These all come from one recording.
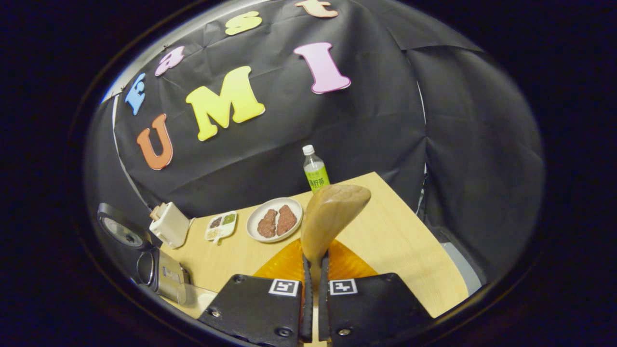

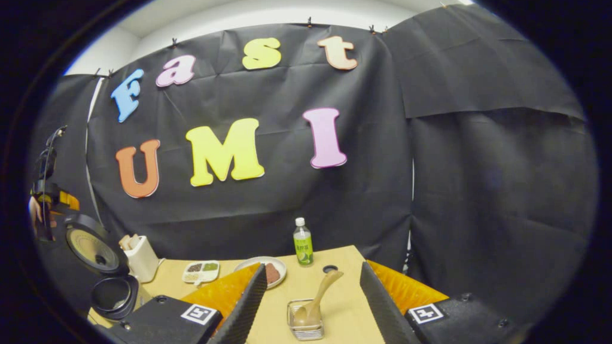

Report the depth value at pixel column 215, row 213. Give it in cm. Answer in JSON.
{"estimate_cm": 78.4}
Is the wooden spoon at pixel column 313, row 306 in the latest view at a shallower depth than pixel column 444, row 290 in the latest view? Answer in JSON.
{"estimate": true}
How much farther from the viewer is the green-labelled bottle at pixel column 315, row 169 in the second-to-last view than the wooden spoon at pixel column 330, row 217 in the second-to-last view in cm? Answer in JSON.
{"estimate_cm": 33.6}
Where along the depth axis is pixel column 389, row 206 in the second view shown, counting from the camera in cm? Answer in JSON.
{"estimate_cm": 89.8}
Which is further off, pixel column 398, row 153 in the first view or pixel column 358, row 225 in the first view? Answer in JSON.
{"estimate": "pixel column 398, row 153 in the first view"}
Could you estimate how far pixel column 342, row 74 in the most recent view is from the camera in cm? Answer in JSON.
{"estimate_cm": 87.3}
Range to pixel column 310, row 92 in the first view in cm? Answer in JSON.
{"estimate_cm": 52.4}
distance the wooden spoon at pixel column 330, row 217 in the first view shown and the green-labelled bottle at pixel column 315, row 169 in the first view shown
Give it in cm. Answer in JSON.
{"estimate_cm": 33.9}
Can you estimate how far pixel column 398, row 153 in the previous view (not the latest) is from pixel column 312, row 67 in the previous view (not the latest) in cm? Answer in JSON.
{"estimate_cm": 59.4}
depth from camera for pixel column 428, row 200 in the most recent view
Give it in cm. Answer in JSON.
{"estimate_cm": 80.0}
